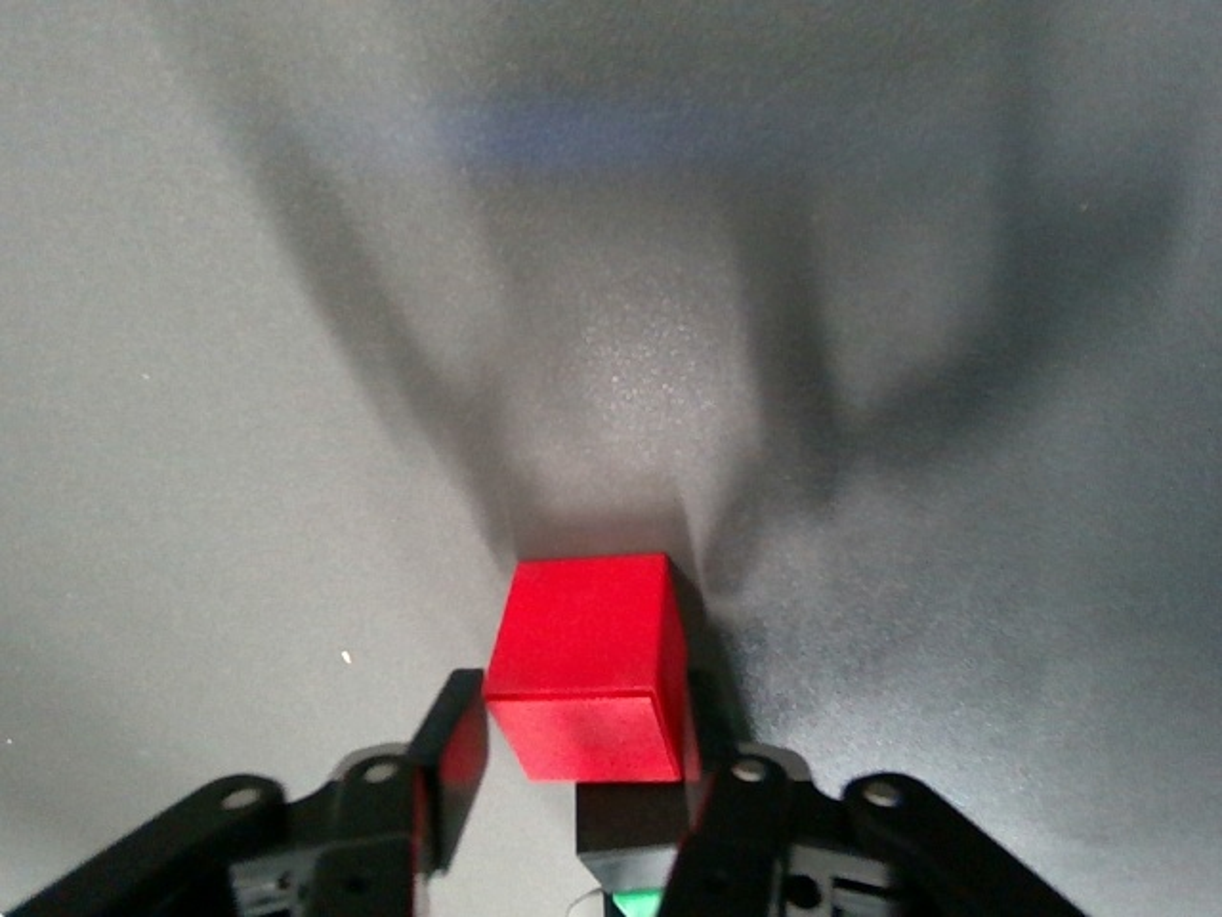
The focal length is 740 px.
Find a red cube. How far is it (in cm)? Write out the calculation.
Position in the image: (587, 669)
Edges: (585, 558), (585, 780)
Apparent size = 780 − 558 = 222 px
Actual size ≈ 4.7 cm
Depth = focal length × actual size ÷ apparent size = 740 × 4.7 ÷ 222 = 15.7 cm
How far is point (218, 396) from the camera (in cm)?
14.5
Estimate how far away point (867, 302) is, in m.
0.121
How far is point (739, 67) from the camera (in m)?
0.101
